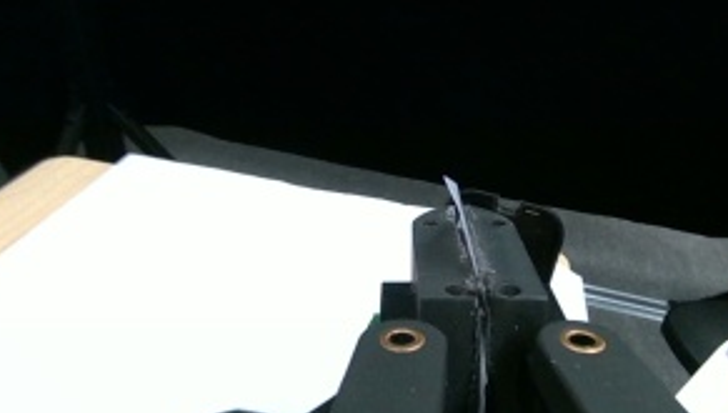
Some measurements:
Along the optical axis, what's the offset from the spot at pixel (x=318, y=284) to the spot at pixel (x=346, y=181)? Answer in a sentence.
=> It's 1379mm farther away.
Which has the larger depth value, the spot at pixel (x=449, y=106) or the spot at pixel (x=221, y=339)? Answer in a sentence.
=> That would be the spot at pixel (x=449, y=106).
Let me know the depth of the spot at pixel (x=56, y=381). Tell me briefly.
=> Around 388mm.
Between the spot at pixel (x=591, y=261) and the spot at pixel (x=56, y=381), how far is it? Tell me briefly.
=> approx 1496mm
Depth to the spot at pixel (x=591, y=261), please. Tell me briefly.
=> Maybe 1582mm.
Give me the range from the camera to the spot at pixel (x=456, y=314). Tell me briefly.
=> Somewhere near 82mm.
What distance is there between the spot at pixel (x=449, y=106) and the spot at pixel (x=346, y=181)? Tell me briefly.
=> About 590mm apart.
